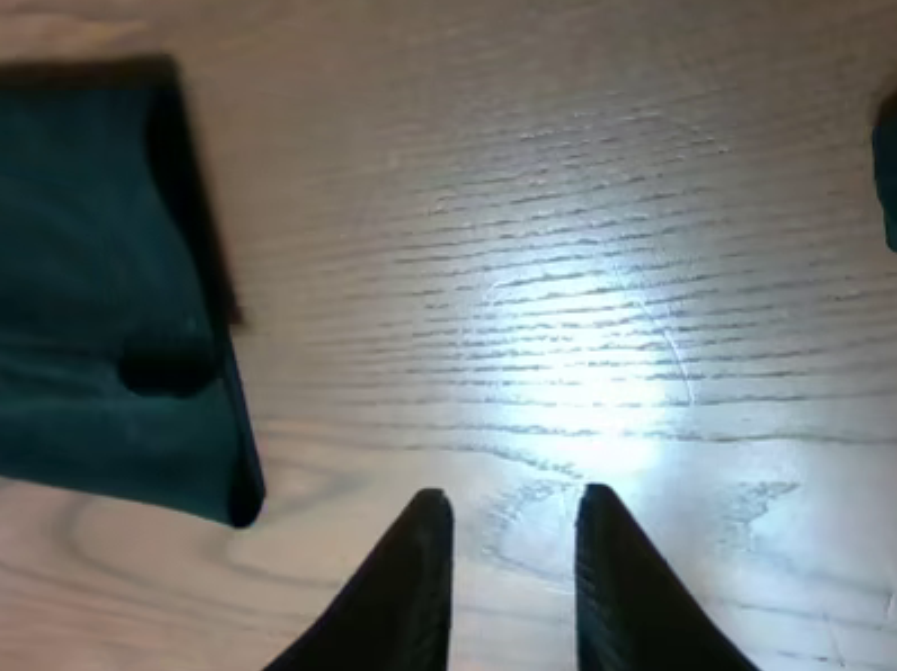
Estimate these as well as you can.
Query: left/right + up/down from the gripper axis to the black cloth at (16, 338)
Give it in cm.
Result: left 20.4 cm, down 7.5 cm
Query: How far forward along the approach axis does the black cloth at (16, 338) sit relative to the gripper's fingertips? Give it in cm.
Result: 18.5 cm
